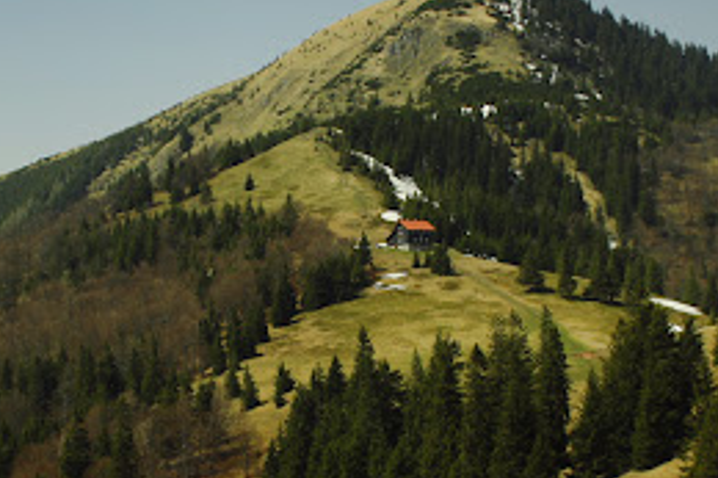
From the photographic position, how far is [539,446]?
193 ft

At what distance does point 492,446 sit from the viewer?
63.9 metres

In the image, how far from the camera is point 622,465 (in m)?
68.1

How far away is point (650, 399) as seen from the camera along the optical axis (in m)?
67.0

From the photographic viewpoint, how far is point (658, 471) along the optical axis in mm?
64938

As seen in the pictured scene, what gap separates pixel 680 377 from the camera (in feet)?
233
